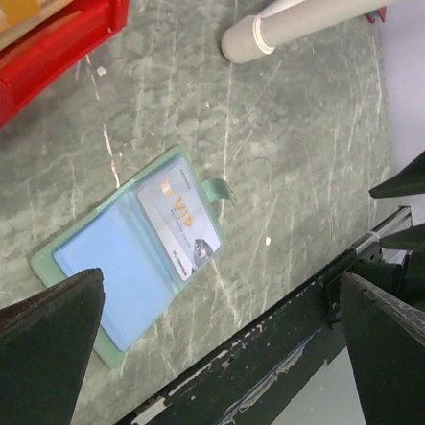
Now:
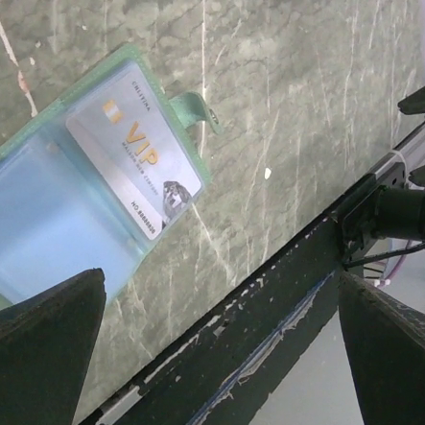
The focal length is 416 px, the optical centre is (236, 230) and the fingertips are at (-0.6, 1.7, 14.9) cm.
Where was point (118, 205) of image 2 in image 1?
[164, 252]
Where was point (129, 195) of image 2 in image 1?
[172, 246]
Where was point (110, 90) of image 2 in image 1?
[166, 174]
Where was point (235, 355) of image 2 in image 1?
[238, 387]
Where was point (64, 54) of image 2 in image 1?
[139, 150]
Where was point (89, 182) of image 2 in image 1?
[147, 235]
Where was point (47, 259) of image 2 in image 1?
[116, 285]
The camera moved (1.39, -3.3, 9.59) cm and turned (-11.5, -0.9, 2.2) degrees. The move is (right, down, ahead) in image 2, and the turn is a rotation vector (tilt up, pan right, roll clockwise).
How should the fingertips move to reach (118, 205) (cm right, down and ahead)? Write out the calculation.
Match in image 1: (164, 252)
Lens distortion: small
With the camera's turn undone = (164, 252) rotated by (11.5, 0.9, -2.2) degrees = (169, 171)
Shift in x = 169 - 118 = 51 px
Pixels from centre = 169 - 236 = -67 px
Depth = (focal length × move right - pixels from centre × move ahead) / shift = (416 × 1.39 - (-67) × 9.59) / 51 = (578.24 - (-642.53)) / 51 = 1220.77 / 51 = 23.9 cm
Right of the camera = (x - centre x) × depth / focal length = (118 - 236) × 23.9 / 416 = -6.8 cm
Down from the camera = (y - centre y) × depth / focal length = (205 - 230) × 23.9 / 416 = -1.4 cm
From the fingertips = (right, down, depth) - fingertips = (-6.8, -1.4, 23.9) - (-0.6, 1.7, 14.9) = (-6.2, -3.1, 9.0) cm
Is that point where the fingertips would close? no
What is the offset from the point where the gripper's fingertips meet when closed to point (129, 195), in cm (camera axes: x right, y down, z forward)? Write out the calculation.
Match in image 1: (172, 246)
Lens distortion: small
With the camera's turn undone = (172, 246) rotated by (11.5, 0.9, -2.2) degrees = (177, 164)
Shift in x = 177 - 129 = 48 px
Pixels from centre = 177 - 236 = -59 px
Depth = (focal length × move right - pixels from centre × move ahead) / shift = (416 × 1.39 - (-59) × 9.59) / 48 = (578.24 - (-565.81)) / 48 = 1144.05 / 48 = 23.8 cm
Right of the camera = (x - centre x) × depth / focal length = (129 - 236) × 23.8 / 416 = -6.1 cm
Down from the camera = (y - centre y) × depth / focal length = (195 - 230) × 23.8 / 416 = -2.0 cm
From the fingertips = (right, down, depth) - fingertips = (-6.1, -2.0, 23.8) - (-0.6, 1.7, 14.9) = (-5.5, -3.7, 8.9) cm
Is that point where the fingertips would close? no
